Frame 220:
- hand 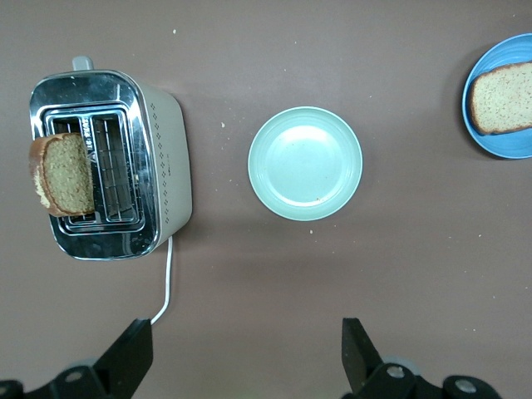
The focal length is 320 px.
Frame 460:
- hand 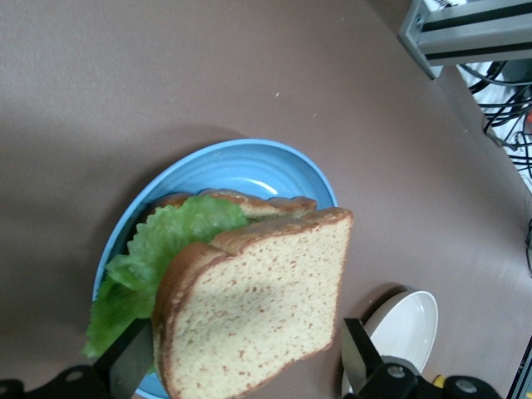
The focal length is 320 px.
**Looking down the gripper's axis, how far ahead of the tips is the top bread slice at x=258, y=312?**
Around 0.4 inches forward.

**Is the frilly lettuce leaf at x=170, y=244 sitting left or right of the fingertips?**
Left, judging by the image.

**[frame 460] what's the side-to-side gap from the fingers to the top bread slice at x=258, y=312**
It comes to 0.2 inches to the right.

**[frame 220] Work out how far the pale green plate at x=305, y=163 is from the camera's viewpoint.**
Maybe 22.7 inches.

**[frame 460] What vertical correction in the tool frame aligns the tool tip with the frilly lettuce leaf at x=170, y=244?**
Just 1.5 inches up.

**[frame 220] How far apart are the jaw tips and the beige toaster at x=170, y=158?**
14.5 inches from the fingertips.

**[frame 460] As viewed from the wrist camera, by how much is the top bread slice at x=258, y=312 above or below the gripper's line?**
0.1 inches up.

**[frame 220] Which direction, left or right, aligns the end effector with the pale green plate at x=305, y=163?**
Right, as far as I can tell.

